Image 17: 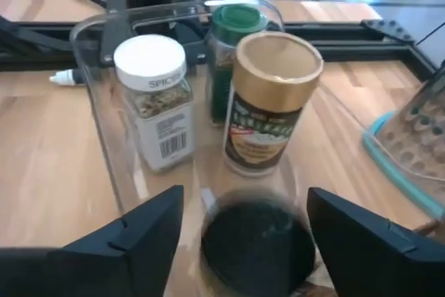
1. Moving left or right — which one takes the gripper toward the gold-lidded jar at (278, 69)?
right
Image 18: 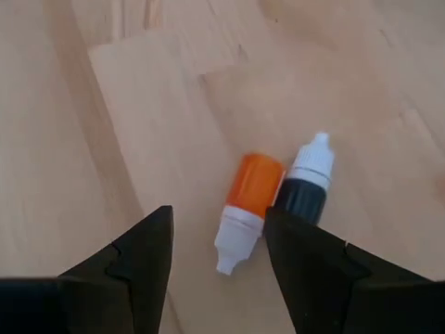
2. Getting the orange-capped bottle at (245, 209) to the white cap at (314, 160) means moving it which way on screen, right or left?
right
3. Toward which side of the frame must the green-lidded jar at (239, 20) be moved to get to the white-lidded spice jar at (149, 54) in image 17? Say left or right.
left
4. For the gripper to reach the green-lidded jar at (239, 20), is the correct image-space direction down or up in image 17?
up
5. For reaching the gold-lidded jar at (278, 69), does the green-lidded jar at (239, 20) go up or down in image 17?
down
